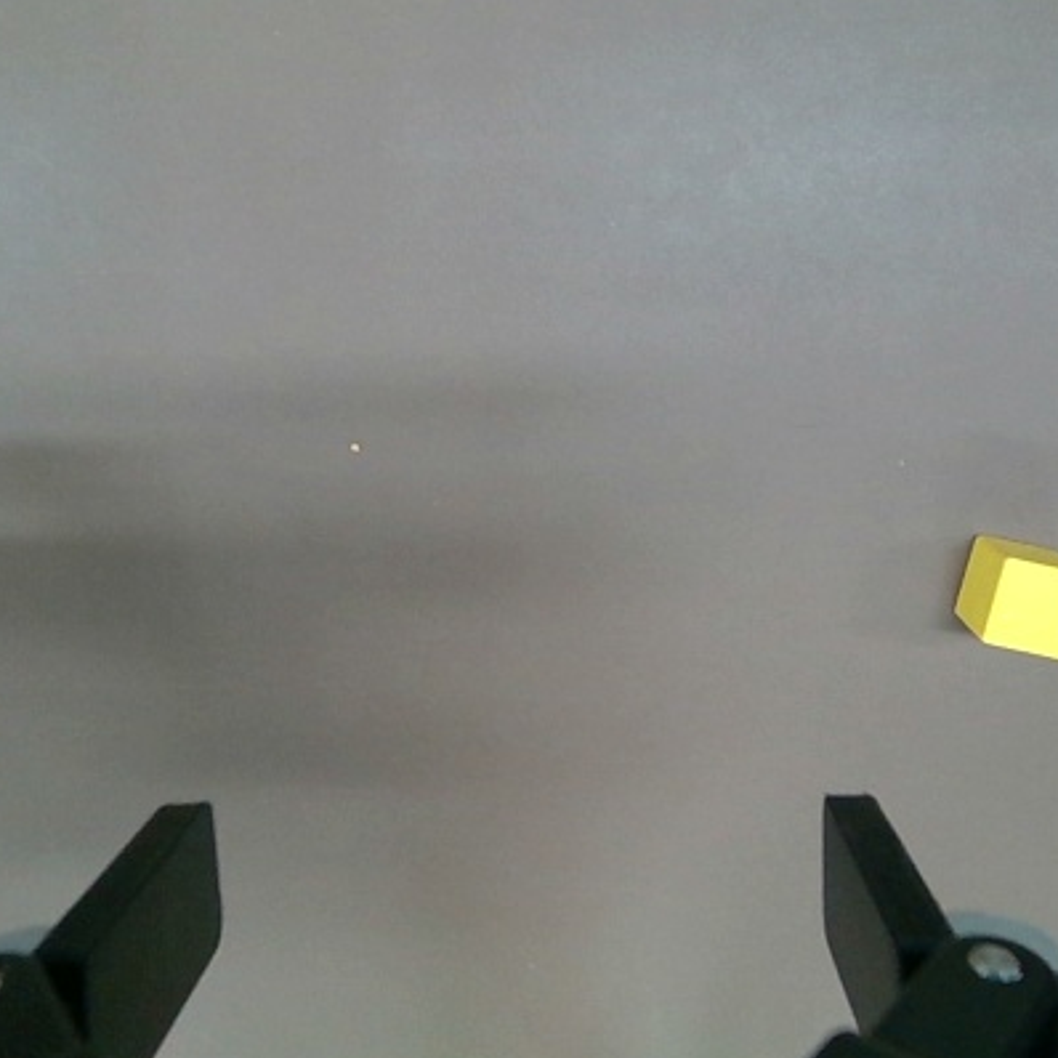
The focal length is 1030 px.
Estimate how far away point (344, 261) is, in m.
0.575
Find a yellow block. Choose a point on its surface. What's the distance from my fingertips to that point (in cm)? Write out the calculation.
Where the fingertips would meet: pixel (521, 817), depth ≈ 16.4 cm
Yellow block: pixel (1024, 599), depth ≈ 54.6 cm
Ahead = object depth - fingertip depth = 54.6 - 16.4 = 38.2 cm
Right of the fingertips ≈ 24.3 cm
Down from the fingertips ≈ 2.4 cm
Distance = √(ahead² + right² + down²) = √(38.2² + 24.3² + 2.4²) = 45.3 cm
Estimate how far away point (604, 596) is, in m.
0.603
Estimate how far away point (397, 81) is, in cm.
55.6
